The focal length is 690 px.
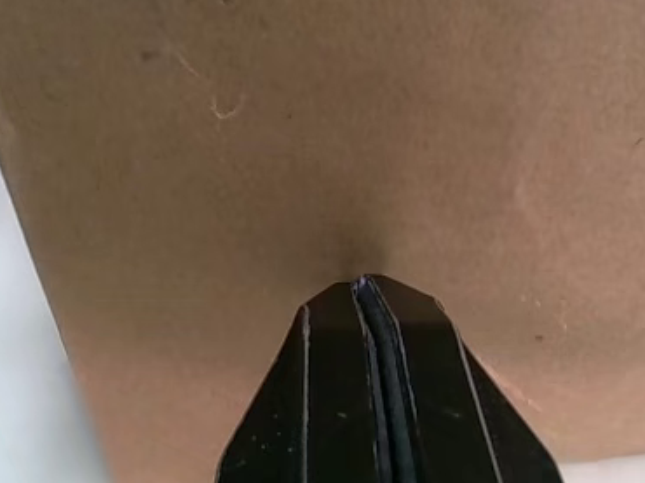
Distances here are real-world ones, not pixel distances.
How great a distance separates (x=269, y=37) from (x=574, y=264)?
0.171ft

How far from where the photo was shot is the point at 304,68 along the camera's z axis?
0.07m

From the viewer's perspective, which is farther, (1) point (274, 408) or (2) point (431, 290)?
(2) point (431, 290)

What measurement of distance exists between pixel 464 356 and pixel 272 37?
39mm

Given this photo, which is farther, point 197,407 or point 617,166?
point 197,407

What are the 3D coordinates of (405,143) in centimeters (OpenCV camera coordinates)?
(1.0, -1.2, 8.2)

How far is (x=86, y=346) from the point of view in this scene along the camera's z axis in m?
0.10

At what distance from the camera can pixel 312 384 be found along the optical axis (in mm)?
70

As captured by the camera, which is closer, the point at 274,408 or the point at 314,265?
the point at 274,408

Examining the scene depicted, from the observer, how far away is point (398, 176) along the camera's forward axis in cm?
8.5

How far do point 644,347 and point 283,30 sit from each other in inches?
2.99

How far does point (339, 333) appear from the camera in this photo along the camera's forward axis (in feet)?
0.25

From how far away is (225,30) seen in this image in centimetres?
7.2

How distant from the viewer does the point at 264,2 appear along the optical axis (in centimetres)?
7.0

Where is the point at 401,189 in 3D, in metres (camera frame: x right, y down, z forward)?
(0.010, -0.007, 0.086)

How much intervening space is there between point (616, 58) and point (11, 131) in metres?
0.07

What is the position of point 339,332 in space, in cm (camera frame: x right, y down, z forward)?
(0.2, 1.0, 7.8)

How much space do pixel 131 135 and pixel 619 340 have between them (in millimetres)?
78

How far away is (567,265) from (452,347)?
1.21 inches

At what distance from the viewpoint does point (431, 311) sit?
3.15 inches

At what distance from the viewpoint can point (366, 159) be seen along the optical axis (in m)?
0.08
